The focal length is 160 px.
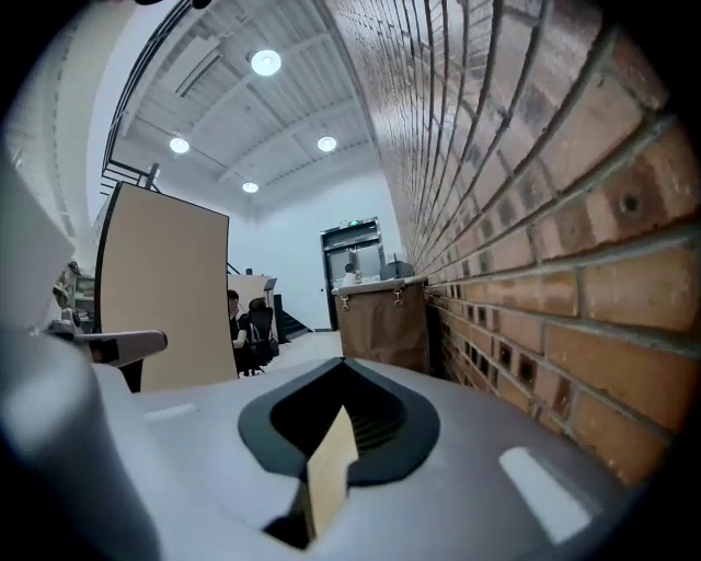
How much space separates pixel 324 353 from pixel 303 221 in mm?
4076

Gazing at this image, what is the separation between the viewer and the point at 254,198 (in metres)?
5.909

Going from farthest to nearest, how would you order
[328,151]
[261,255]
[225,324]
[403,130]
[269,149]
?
[261,255] → [328,151] → [269,149] → [225,324] → [403,130]

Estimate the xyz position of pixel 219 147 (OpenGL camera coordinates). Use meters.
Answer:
(-3.786, 3.776, -3.313)

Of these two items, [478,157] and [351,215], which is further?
[351,215]

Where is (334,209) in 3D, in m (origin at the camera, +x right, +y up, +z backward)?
(-0.454, 2.073, -4.908)

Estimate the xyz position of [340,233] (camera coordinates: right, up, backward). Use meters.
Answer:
(-0.279, 1.297, -4.924)

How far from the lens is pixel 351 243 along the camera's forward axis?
4812 millimetres

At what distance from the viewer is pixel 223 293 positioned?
1104 mm

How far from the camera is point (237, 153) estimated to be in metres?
3.803

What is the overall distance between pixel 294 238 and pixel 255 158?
2.976m

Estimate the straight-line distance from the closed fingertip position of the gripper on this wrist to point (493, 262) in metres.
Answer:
0.324

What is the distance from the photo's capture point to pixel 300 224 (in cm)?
521.3

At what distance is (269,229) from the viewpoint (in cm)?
556.9

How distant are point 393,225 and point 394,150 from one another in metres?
3.343

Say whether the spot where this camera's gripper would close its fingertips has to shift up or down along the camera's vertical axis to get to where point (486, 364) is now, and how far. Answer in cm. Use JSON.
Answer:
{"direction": "down", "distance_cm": 15.3}

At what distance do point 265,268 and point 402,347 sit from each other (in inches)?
232.85

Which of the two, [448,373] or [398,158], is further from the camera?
[398,158]

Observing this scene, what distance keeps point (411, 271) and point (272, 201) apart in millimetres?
5892

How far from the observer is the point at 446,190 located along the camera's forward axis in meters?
0.411

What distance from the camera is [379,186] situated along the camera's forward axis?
177.61 inches

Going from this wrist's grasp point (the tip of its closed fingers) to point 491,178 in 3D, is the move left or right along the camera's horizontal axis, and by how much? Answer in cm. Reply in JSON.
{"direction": "right", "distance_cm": 23.7}

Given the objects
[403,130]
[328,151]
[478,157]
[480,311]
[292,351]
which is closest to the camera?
[478,157]

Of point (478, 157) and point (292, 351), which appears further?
point (292, 351)

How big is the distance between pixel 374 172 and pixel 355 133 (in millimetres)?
1417

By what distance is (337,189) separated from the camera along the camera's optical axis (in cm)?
489.4

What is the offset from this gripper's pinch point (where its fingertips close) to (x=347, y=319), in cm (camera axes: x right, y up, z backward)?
(0.0, -13.6, -60.6)
